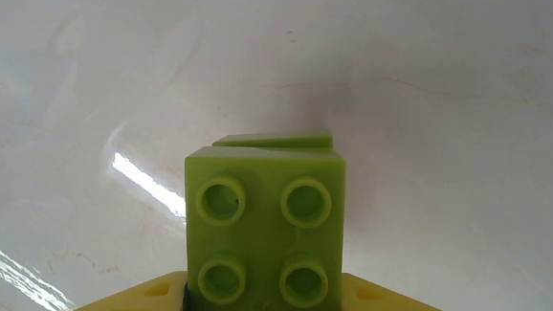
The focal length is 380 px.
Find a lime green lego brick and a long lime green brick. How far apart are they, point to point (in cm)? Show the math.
Lime green lego brick: pixel (292, 143), depth ≈ 9.5 cm
Long lime green brick: pixel (264, 195), depth ≈ 7.5 cm
Difference across the image ≈ 1.3 cm
Depth difference = 9.5 - 7.5 = 2.0 cm
Total distance = √(difference across the image² + depth difference²) = √(1.3² + 2.0²) = 2.4 cm
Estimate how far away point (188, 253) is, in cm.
7.8
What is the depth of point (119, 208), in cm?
16.9
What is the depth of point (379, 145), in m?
0.15
